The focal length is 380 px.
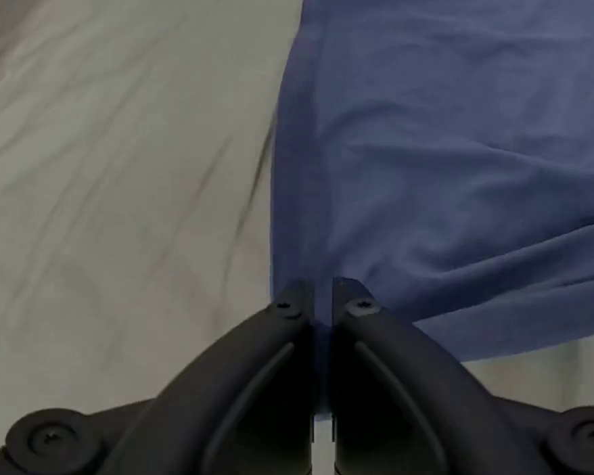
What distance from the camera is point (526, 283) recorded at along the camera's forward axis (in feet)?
0.54

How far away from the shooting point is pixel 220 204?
0.679 feet

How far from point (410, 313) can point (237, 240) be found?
0.09 metres

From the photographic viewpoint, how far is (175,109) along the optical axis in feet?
0.77

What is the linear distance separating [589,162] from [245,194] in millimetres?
197

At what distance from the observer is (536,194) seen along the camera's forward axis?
177 mm

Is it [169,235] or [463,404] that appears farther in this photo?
[169,235]

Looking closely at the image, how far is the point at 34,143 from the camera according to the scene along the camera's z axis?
0.25m

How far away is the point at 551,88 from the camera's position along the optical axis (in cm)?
19.8

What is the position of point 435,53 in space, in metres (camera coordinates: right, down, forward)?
(0.092, -0.118, 0.222)

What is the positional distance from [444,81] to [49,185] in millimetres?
271

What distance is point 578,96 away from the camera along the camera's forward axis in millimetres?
193

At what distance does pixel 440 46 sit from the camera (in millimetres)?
223

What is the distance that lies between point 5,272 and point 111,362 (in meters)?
0.10

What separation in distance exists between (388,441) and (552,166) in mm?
175

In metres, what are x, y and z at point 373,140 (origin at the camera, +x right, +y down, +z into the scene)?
(0.042, -0.052, 0.203)

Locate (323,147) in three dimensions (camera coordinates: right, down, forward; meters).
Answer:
(0.014, -0.049, 0.207)

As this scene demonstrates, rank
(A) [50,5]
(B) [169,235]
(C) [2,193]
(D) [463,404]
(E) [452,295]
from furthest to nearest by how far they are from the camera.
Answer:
(A) [50,5]
(C) [2,193]
(B) [169,235]
(E) [452,295]
(D) [463,404]

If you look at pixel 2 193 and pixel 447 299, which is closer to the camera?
pixel 447 299

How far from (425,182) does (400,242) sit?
1.40 inches

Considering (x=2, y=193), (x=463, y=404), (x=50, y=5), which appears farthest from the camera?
(x=50, y=5)

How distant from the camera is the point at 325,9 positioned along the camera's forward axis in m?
0.25
